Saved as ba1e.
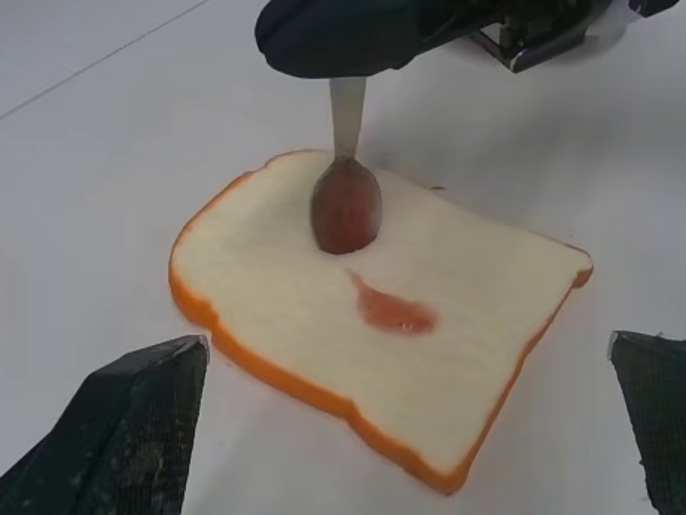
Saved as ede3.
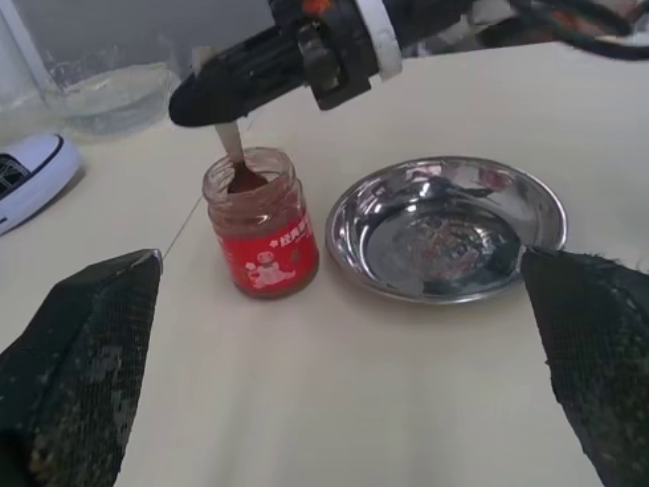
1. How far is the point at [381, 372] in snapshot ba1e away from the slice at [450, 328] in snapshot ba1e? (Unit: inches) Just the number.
1.2
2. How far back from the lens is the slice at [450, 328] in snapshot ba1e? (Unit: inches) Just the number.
7.8
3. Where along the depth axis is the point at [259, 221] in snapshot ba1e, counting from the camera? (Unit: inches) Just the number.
9.4
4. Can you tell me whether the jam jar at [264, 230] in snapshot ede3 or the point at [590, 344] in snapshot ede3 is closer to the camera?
point at [590, 344] in snapshot ede3
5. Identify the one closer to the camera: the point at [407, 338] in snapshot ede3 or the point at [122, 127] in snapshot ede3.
point at [407, 338] in snapshot ede3
